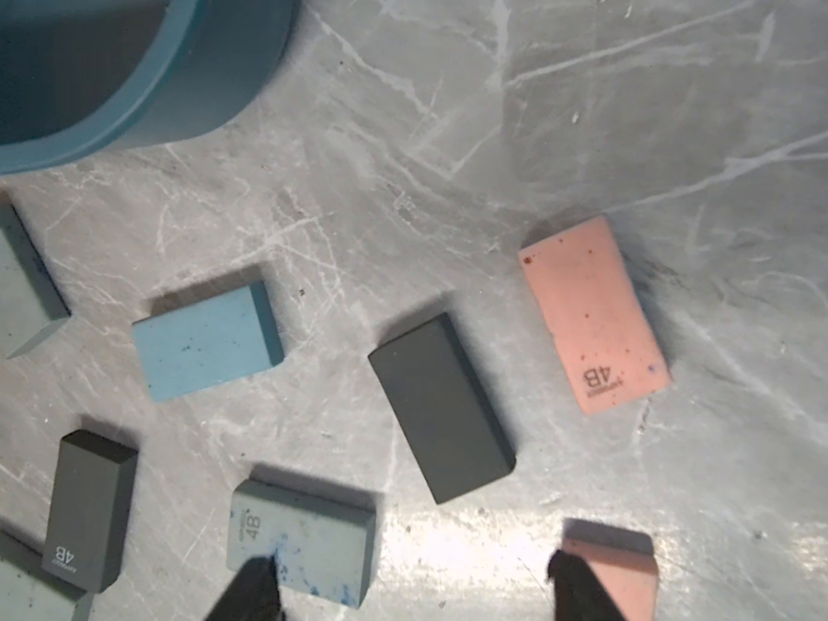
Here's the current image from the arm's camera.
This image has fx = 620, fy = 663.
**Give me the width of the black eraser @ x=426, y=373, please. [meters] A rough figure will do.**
0.03

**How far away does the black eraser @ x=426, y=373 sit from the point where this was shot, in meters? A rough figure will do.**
0.17

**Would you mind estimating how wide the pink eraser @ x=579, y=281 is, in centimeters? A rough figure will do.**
2

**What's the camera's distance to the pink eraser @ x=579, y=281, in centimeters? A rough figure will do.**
16

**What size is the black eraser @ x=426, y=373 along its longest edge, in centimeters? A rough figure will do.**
4

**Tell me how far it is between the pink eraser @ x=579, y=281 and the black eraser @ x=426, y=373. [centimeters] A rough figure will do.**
5

